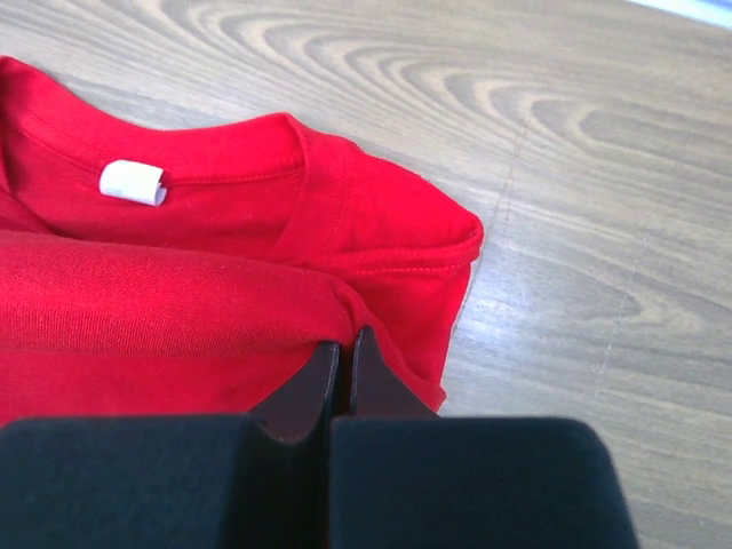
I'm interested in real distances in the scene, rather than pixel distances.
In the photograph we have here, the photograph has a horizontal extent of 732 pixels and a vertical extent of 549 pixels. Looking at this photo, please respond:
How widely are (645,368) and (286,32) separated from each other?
0.747 feet

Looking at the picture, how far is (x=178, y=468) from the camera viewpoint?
0.104ft

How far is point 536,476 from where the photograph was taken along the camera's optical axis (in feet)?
0.101

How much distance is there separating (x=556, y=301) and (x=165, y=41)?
0.718ft

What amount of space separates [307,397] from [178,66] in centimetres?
18.8

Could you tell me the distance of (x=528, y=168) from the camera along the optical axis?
0.205 metres

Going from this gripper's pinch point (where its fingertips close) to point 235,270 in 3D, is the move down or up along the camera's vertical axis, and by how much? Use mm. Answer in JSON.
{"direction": "up", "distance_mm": 22}

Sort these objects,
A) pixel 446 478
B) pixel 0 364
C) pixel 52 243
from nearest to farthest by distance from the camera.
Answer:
pixel 446 478 < pixel 52 243 < pixel 0 364

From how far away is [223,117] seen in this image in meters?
0.208

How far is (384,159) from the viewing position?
0.202 m

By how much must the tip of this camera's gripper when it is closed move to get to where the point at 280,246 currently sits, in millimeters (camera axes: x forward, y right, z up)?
(46, -32, 33)

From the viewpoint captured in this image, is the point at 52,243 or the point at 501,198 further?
the point at 501,198

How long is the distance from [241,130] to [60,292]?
0.109 metres

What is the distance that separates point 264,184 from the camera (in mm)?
204

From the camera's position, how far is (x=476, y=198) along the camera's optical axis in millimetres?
206

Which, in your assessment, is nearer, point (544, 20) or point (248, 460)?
point (248, 460)

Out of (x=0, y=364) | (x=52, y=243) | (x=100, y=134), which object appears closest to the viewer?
(x=52, y=243)

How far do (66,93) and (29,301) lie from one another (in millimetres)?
129

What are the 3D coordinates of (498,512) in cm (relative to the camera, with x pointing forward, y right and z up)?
(2.9, 0.8, -1.6)

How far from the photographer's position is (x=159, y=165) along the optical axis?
201 mm

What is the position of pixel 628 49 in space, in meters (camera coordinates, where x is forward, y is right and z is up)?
(0.204, 0.119, 0.104)

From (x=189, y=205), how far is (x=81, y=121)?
65mm

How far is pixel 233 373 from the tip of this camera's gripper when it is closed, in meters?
0.056

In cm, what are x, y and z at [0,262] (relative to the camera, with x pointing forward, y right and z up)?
(13.0, -10.8, 0.4)

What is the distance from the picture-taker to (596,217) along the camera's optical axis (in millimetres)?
205

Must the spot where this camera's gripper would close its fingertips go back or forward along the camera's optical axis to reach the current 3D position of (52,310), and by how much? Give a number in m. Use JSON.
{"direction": "back", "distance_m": 0.021}

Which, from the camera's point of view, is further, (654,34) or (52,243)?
(654,34)
